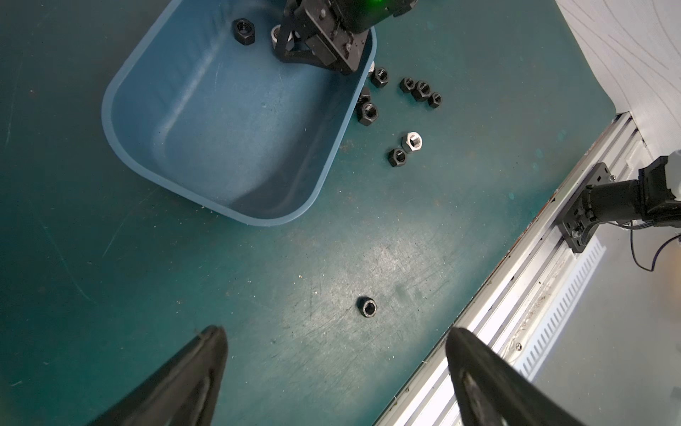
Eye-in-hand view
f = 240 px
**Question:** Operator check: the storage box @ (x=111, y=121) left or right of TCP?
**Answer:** left

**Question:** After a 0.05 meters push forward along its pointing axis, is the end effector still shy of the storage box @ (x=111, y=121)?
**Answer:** yes

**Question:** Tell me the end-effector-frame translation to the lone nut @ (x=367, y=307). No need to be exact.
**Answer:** right: 0.04 meters; down: 0.13 meters; forward: 0.13 meters

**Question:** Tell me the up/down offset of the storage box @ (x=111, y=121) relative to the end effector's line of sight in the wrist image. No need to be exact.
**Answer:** up: 0.06 meters

